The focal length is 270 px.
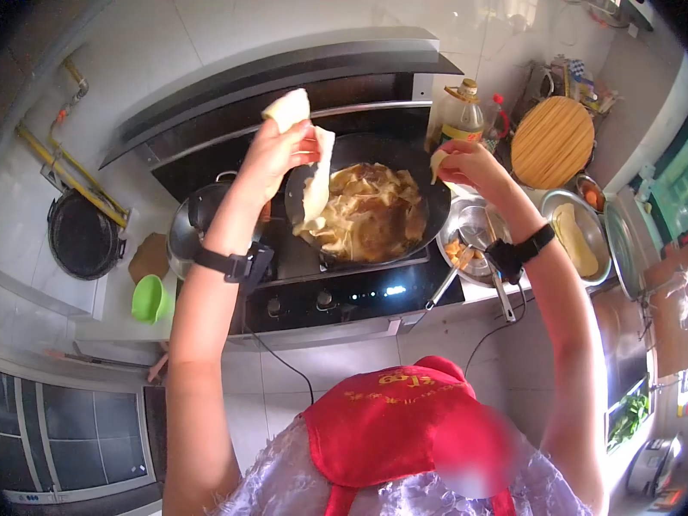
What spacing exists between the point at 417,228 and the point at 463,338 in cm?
94.5

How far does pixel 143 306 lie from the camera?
2.187 ft

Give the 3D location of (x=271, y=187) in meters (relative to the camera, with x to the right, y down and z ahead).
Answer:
(-0.089, -0.087, 0.309)

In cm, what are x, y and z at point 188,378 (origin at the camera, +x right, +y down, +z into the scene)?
(-16.9, 12.8, 22.8)

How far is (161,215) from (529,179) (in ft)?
4.42

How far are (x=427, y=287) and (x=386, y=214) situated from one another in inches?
9.05

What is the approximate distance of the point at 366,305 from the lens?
2.305 ft

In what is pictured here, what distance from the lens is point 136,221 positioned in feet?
2.68

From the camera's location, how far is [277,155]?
0.961ft

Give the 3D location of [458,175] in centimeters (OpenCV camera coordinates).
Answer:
(17.7, -12.9, 37.1)

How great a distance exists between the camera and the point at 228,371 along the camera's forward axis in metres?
1.43

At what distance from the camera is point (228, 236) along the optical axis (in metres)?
0.29

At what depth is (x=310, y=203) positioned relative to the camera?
395 mm

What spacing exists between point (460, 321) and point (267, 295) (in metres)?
1.05

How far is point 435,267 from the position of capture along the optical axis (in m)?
0.72

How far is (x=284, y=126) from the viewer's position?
318mm

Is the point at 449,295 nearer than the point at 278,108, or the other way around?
the point at 278,108

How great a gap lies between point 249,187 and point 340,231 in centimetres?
40.1

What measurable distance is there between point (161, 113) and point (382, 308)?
0.77 metres
